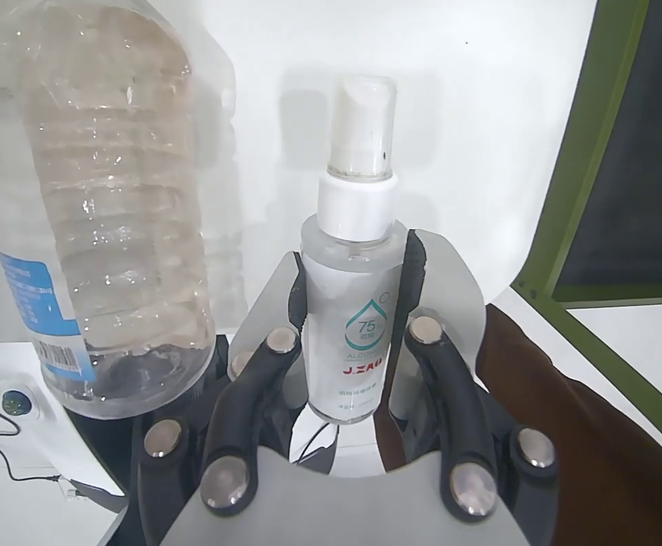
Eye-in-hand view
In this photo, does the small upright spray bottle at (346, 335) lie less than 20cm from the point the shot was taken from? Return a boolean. True
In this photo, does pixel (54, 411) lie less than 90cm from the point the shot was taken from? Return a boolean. True
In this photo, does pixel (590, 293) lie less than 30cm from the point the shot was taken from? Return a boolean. False
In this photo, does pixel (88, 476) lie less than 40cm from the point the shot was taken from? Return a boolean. False
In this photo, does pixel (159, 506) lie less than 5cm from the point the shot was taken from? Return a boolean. False
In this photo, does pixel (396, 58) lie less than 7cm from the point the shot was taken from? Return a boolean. False
